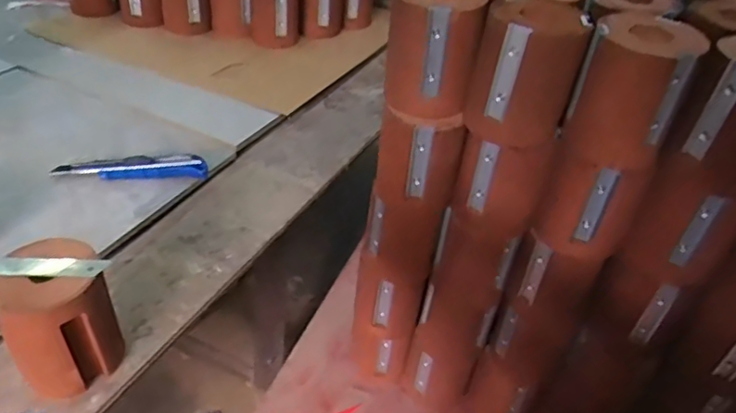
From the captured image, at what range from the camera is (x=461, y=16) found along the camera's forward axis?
0.46 m

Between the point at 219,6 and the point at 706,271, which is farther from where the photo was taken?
the point at 219,6

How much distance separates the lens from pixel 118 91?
783 millimetres

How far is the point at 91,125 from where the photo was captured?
722 mm

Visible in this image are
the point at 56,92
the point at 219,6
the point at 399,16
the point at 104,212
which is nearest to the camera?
the point at 399,16

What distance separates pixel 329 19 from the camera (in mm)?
981

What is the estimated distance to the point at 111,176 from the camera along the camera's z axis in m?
0.64

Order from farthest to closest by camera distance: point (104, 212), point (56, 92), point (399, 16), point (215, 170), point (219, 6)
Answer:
point (219, 6) > point (56, 92) > point (215, 170) > point (104, 212) > point (399, 16)

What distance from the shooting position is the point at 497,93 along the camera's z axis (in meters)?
0.47

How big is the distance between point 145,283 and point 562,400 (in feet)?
1.55

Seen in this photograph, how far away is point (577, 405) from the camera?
25.75 inches

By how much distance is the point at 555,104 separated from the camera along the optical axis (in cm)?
48.9

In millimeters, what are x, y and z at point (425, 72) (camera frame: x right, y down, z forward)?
(49, -114, 492)

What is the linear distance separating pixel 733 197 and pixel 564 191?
0.12 meters

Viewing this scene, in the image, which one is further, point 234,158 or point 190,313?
point 234,158

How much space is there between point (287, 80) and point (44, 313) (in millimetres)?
770

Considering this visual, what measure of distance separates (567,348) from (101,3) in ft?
2.93

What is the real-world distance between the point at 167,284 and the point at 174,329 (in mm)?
54

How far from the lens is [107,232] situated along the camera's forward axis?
58.3 centimetres

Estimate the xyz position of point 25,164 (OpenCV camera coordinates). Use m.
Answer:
(-0.394, -0.048, 0.645)

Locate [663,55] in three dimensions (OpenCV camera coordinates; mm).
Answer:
(210, -108, 420)

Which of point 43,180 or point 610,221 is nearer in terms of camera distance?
point 610,221

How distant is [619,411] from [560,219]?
0.25m
